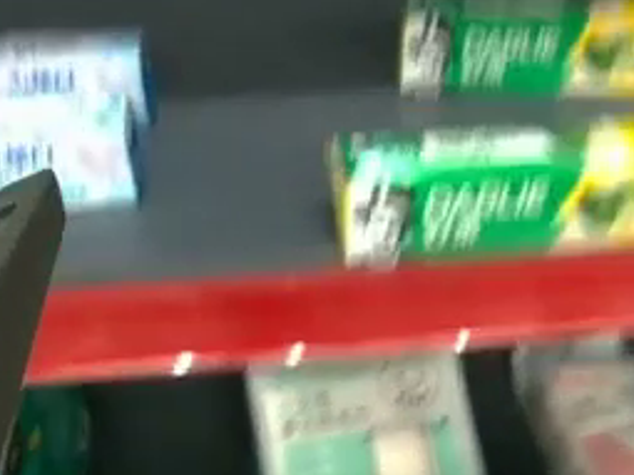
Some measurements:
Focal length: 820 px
- Does the spot at (493, 227) appear closer to the camera than the spot at (269, 83) in this picture? Return a boolean.
- True
- What's the range from the camera to the spot at (267, 187)?
- 0.396 metres.
- Looking at this photo, what's the depth of the spot at (242, 157)?
- 0.415 metres.
- Measure the straight-line distance from the spot at (493, 227) to the spot at (331, 314).
- 0.080 metres.
- the depth at the spot at (331, 314)?
- 0.361 metres.
- Estimate the distance that separates the spot at (267, 187) and the spot at (242, 157).
- 0.029 metres.
- Let me know the depth of the spot at (130, 227).
- 0.374 metres.
